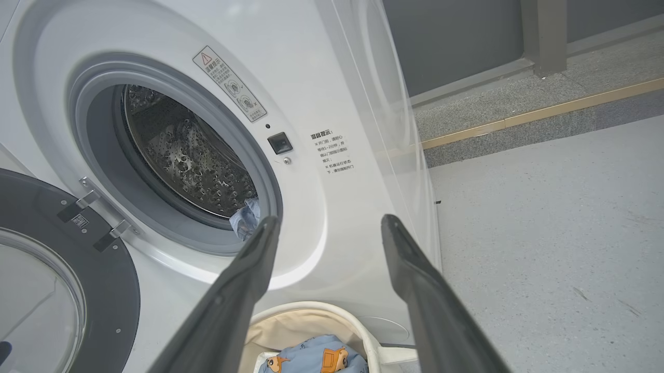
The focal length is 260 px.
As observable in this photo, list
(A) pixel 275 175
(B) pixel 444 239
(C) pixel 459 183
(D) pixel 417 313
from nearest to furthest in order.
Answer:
1. (D) pixel 417 313
2. (A) pixel 275 175
3. (B) pixel 444 239
4. (C) pixel 459 183

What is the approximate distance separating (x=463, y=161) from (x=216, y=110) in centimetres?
93.7

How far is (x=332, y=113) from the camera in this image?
24.3 centimetres

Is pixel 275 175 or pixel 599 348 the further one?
pixel 599 348

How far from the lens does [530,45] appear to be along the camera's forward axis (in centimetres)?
97.4

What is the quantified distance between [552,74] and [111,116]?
53.47 inches

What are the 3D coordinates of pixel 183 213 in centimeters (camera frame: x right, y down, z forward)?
(-32.1, 1.8, 55.7)

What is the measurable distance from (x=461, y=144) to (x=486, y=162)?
0.11 m

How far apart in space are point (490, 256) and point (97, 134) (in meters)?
0.85

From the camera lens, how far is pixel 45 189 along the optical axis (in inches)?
16.66

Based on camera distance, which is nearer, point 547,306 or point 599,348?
point 599,348

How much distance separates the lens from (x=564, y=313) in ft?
1.57

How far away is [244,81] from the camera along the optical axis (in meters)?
0.27

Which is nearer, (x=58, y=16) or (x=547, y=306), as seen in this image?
(x=58, y=16)

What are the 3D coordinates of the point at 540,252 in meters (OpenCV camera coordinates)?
(0.496, 0.112, 0.592)

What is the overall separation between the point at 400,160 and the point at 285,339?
0.41 m

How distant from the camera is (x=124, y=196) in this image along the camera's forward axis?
0.47 meters

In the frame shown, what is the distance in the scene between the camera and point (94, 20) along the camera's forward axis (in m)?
0.26

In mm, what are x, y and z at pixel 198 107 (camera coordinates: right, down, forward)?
(-151, -113, 293)

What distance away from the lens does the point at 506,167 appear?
85.3cm

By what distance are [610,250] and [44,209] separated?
1102 millimetres

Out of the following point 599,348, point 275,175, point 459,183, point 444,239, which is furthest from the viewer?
point 459,183

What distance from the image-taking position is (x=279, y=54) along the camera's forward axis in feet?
0.72
